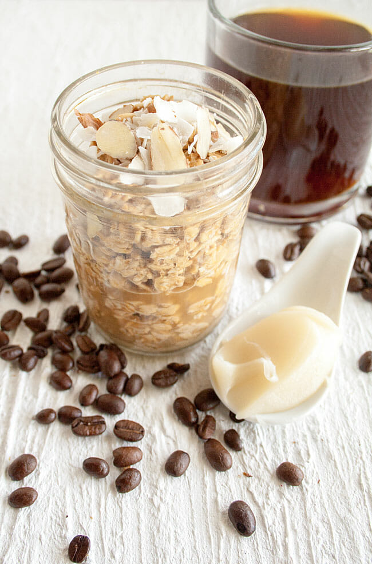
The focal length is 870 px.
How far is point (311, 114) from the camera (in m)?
0.368
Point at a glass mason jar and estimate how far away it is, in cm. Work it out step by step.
Pixel: (153, 211)
Endpoints: (153, 351), (159, 60)
Span in pixels = √((159 - 153)² + (351 - 60)²) = 291 px
Physical span ≈ 10.4 cm
Distance = focal length × physical span / span in pixels = 870 × 10.4 / 291 = 31.1 cm
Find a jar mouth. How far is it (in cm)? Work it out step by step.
Pixel: (161, 175)
Endpoints: (51, 129), (265, 127)
Span in pixels = √((265 - 51)² + (129 - 127)²) = 214 px
Physical span ≈ 7.3 cm
Distance = focal length × physical span / span in pixels = 870 × 7.3 / 214 = 29.7 cm
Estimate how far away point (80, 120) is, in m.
0.314
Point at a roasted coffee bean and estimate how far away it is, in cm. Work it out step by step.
Pixel: (217, 455)
Endpoints: (208, 439), (227, 469)
Span in pixels = √((227 - 208)² + (469 - 439)²) = 36 px
Physical span ≈ 1.3 cm
Distance = focal length × physical span / span in pixels = 870 × 1.3 / 36 = 31.4 cm
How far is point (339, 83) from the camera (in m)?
0.359
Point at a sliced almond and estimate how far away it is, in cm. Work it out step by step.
Pixel: (166, 150)
Endpoints: (158, 125), (173, 170)
Span in pixels = √((173 - 158)² + (170 - 125)²) = 47 px
Physical span ≈ 1.6 cm
Distance = focal length × physical span / span in pixels = 870 × 1.6 / 47 = 29.6 cm
